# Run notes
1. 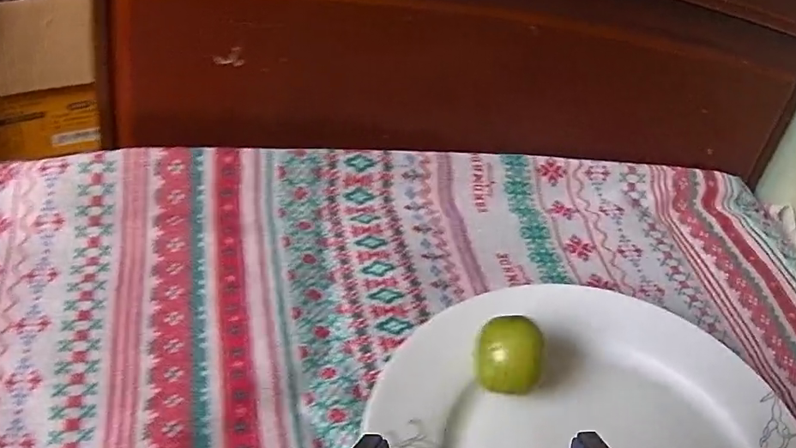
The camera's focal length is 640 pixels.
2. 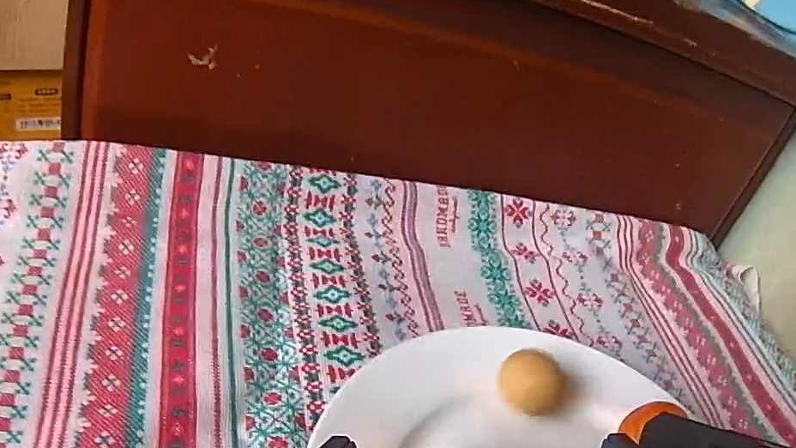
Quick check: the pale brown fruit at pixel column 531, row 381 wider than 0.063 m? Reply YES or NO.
NO

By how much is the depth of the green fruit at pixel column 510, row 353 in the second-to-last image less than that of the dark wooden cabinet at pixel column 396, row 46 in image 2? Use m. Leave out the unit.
0.047

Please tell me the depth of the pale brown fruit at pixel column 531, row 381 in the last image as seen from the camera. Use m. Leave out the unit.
0.273

